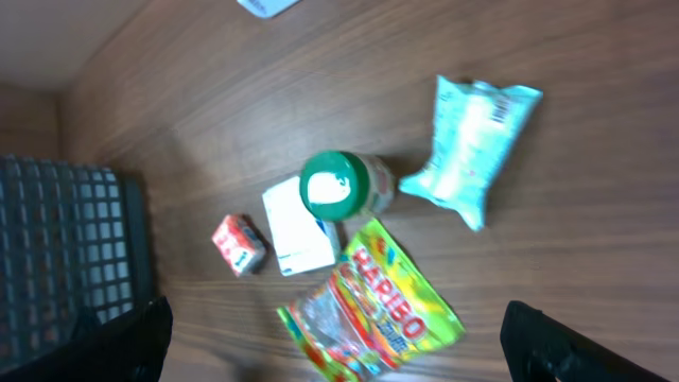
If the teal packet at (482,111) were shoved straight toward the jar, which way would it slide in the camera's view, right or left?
left
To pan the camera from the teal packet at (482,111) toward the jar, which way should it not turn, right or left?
right
